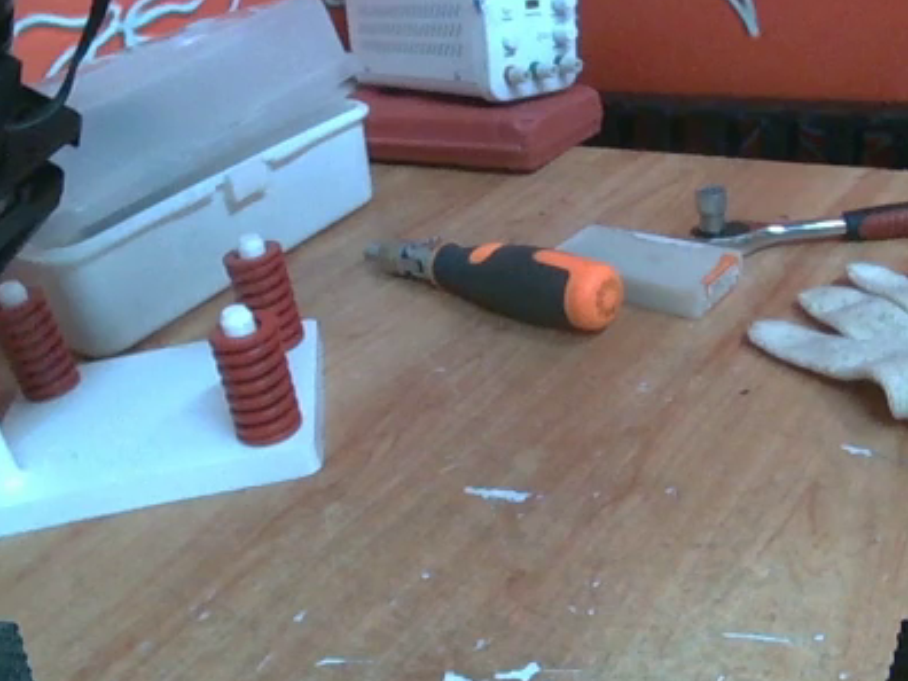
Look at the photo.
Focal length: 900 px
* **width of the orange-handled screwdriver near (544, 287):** 34 mm
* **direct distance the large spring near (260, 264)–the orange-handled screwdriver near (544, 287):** 140 mm
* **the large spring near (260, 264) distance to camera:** 435 mm
